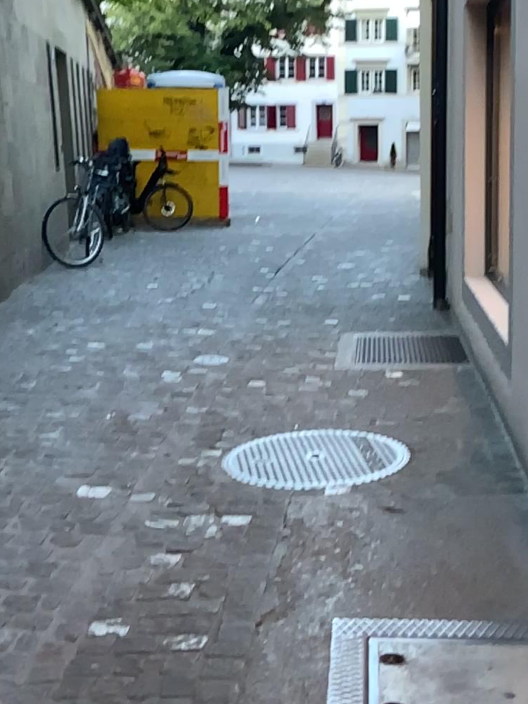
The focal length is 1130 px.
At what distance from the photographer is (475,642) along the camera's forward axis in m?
2.81

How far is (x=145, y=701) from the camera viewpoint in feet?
8.62

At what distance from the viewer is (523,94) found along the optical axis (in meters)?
4.02

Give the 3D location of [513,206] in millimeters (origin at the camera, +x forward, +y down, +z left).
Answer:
(4253, -554, -954)

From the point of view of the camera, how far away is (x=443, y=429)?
4.76 m

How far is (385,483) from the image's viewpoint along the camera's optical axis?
161 inches

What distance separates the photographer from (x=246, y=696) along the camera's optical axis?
2611mm

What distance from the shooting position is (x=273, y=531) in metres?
3.65

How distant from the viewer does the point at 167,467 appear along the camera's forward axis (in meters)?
4.35

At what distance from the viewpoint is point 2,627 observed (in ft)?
9.96
